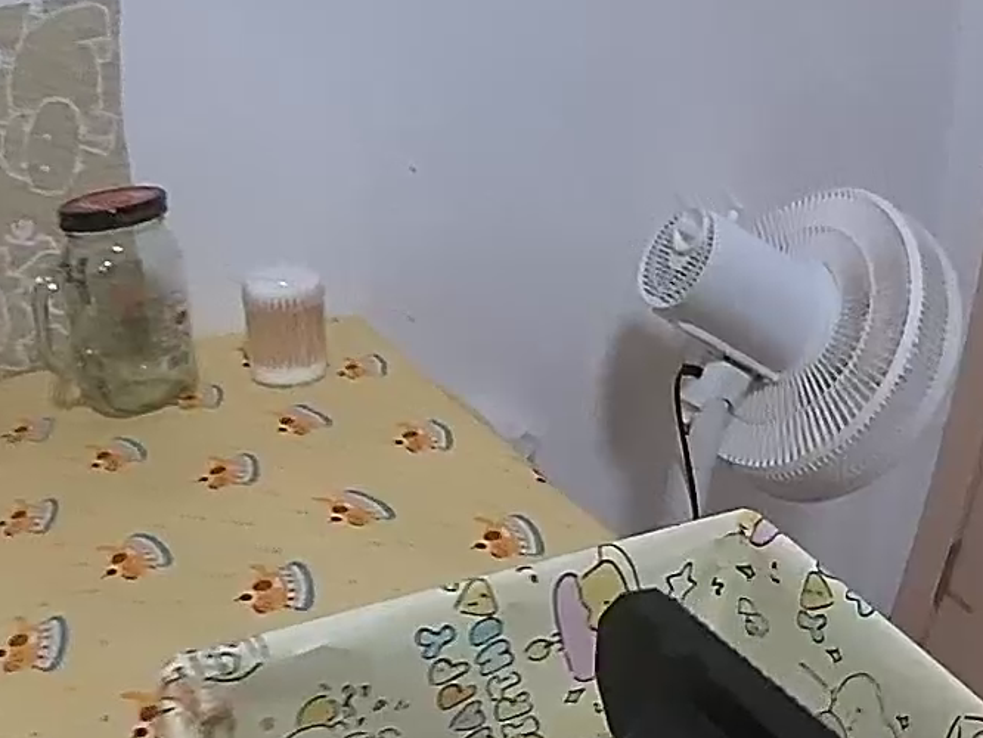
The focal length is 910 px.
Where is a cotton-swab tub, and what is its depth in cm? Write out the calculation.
Location: (282, 325)
Edge pixels: (280, 267), (288, 387)
Apparent size = √((288 - 280)² + (387 - 267)²) = 120 px
Physical size ≈ 8.2 cm
Distance from the camera = focal length × physical size / apparent size = 910 × 8.2 / 120 = 62.2 cm
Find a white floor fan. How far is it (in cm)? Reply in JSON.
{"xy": [824, 340], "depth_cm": 69.6}
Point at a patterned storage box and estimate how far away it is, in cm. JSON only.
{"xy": [942, 694], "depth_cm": 21.1}
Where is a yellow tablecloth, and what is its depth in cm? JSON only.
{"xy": [43, 591], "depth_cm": 41.7}
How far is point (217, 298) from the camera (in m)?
0.690
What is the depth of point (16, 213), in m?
0.592
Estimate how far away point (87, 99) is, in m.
0.576
